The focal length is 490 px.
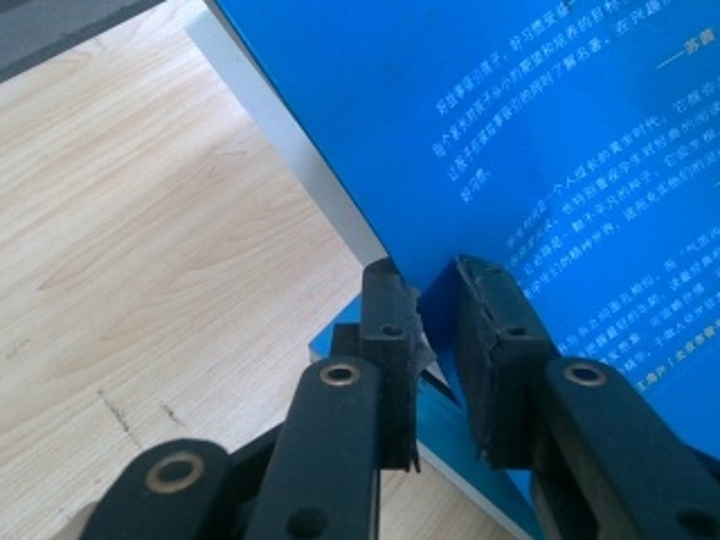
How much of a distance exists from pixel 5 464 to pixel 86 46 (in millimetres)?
328

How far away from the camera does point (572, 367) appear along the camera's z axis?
0.230ft

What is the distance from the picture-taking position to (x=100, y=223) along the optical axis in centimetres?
32.8

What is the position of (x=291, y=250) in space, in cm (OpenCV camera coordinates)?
(-4.4, -1.2, 32.0)

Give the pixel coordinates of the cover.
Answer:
[601,147]

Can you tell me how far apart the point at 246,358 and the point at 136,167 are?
16.8 centimetres

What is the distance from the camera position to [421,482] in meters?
0.253

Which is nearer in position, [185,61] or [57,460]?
[57,460]

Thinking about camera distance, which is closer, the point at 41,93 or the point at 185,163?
the point at 185,163

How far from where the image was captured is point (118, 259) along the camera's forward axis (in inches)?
12.39

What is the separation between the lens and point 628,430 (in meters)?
0.057

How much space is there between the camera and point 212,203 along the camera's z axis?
13.26 inches

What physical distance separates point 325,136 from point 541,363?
5.4cm

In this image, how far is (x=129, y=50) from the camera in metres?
0.410

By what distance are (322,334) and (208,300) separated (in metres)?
0.090

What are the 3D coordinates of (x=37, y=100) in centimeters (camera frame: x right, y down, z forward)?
(-24.6, -13.0, 38.0)

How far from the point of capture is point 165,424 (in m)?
0.266

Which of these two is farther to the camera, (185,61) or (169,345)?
(185,61)
